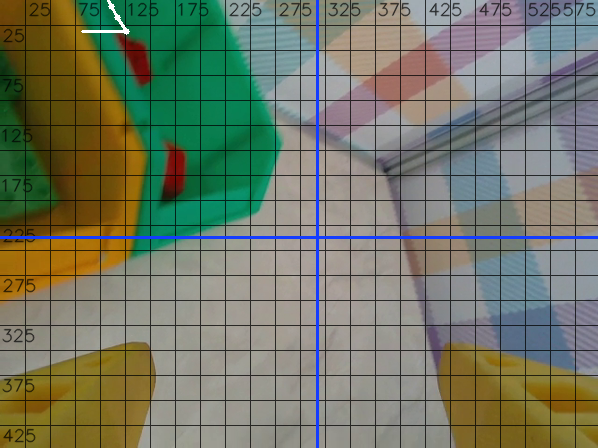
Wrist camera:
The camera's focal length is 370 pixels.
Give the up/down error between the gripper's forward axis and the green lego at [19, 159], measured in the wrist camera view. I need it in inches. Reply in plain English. Looking through the wrist camera, the vertical separation between the gripper's forward line and the green lego at [19, 159] is 0.8 in up.
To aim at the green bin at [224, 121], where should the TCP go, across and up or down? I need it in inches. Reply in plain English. Centering the claw on the green bin at [224, 121] means moving it 2.1 in left and 0.8 in up.
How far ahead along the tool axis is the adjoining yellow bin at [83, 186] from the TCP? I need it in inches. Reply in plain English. The gripper's remaining advance to be level with the adjoining yellow bin at [83, 186] is 4.4 in.
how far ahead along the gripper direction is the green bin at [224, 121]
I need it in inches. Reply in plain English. The along-axis distance from the fingertips to the green bin at [224, 121] works out to 8.9 in.
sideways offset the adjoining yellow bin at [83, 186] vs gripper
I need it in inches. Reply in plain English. Taken left-right from the claw, the adjoining yellow bin at [83, 186] is located 4.4 in left.
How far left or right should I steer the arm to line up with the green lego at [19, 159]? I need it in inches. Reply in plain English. The side-to-side move that centers the gripper on the green lego at [19, 159] is 5.5 in left.
